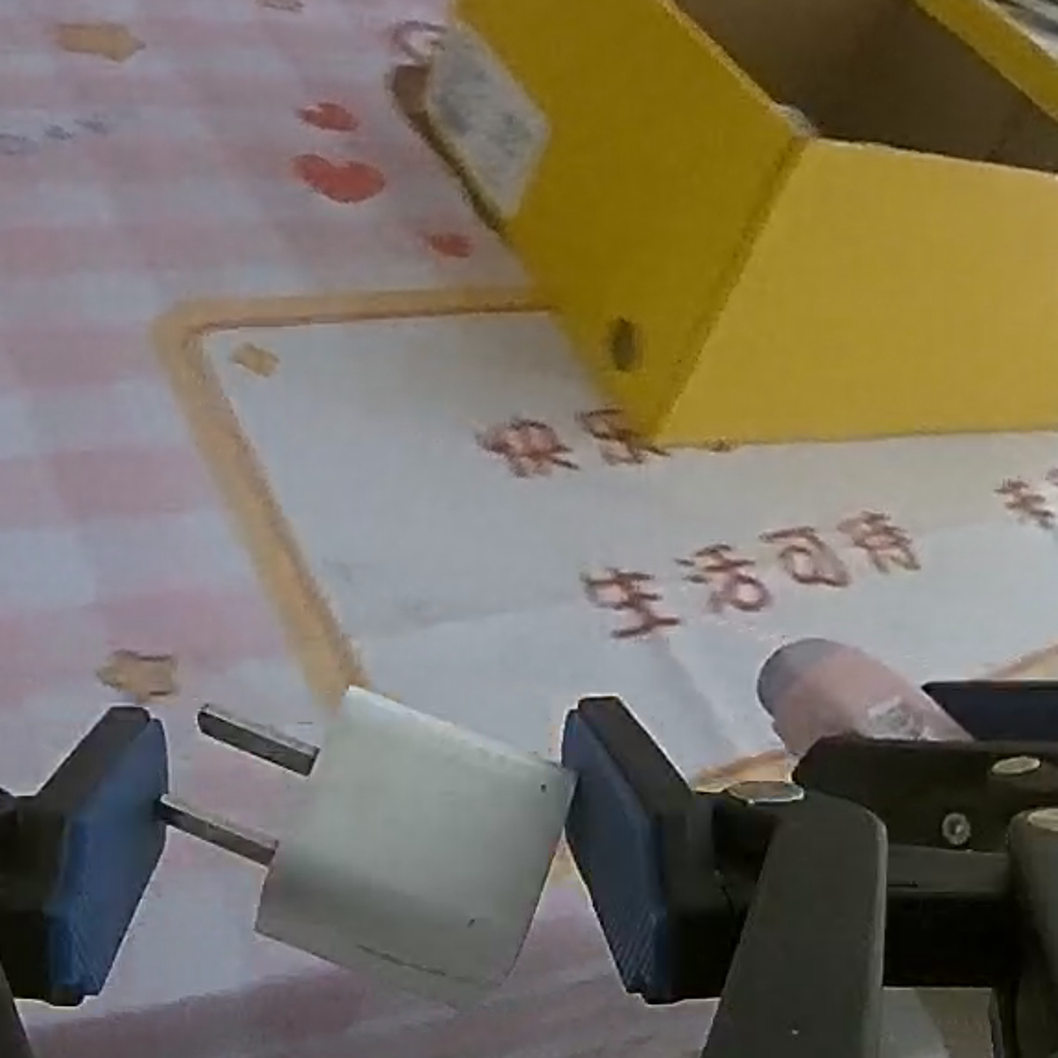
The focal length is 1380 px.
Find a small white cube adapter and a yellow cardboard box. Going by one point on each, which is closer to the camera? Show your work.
Small white cube adapter: pixel (407, 872), depth ≈ 13.2 cm
Yellow cardboard box: pixel (796, 189), depth ≈ 37.6 cm
Depths: 13.2 < 37.6
Closer: small white cube adapter
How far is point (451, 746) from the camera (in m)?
0.141
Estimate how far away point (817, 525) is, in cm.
42.9
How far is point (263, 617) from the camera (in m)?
0.340
